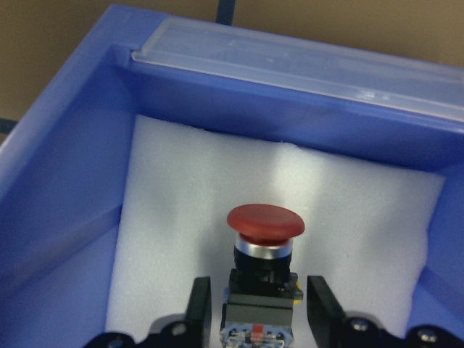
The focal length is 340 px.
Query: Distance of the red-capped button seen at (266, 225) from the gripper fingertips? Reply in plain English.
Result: Measured at the fingertips, my distance to the red-capped button seen at (266, 225) is 3.4cm.
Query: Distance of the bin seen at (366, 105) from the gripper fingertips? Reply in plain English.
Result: Measured at the fingertips, my distance to the bin seen at (366, 105) is 10.0cm.
